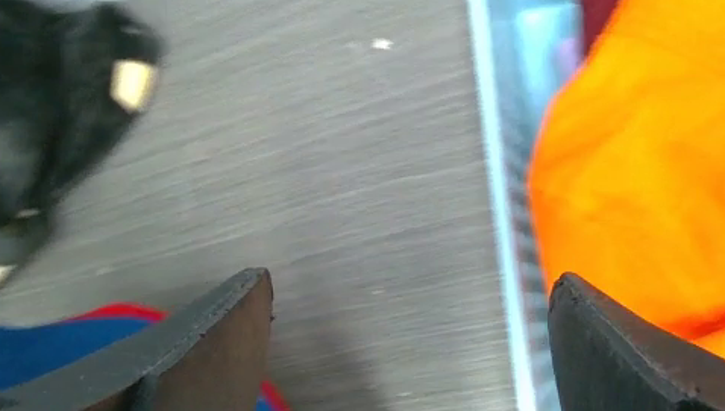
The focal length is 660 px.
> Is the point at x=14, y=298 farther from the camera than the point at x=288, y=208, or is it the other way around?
the point at x=14, y=298
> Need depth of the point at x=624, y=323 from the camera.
106 mm
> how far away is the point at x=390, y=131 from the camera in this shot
424 mm
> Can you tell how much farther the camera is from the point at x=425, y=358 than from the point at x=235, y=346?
268 mm
